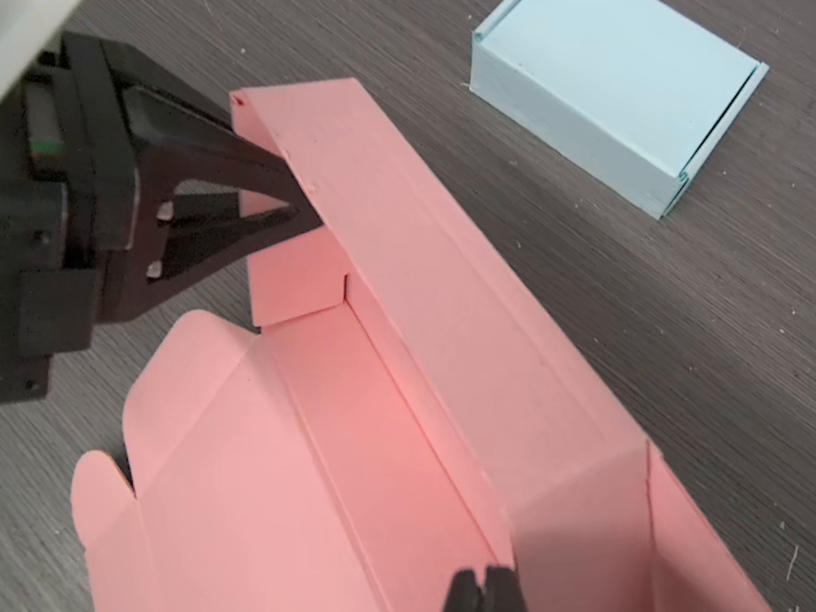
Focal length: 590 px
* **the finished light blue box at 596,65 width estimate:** 0.154 m
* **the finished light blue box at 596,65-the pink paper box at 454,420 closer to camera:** The pink paper box
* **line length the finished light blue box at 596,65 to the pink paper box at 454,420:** 0.289 m
